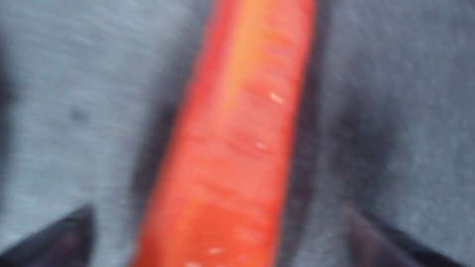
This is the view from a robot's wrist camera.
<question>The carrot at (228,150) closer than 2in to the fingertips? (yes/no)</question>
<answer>yes</answer>
